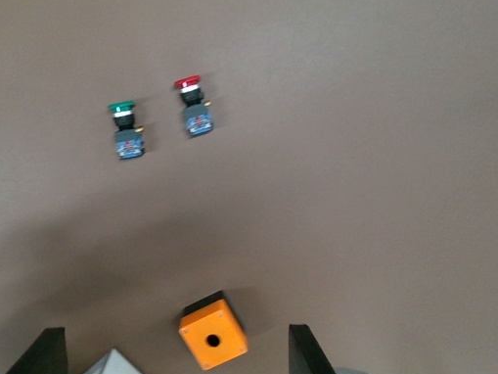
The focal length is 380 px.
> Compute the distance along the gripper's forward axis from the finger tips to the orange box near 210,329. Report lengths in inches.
14
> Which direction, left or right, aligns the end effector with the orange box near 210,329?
right
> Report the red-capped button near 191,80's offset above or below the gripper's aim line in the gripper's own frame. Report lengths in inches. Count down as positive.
-7
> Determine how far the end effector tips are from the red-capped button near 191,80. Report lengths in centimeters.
40
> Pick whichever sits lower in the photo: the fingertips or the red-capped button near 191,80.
the fingertips
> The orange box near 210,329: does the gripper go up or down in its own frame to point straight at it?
down
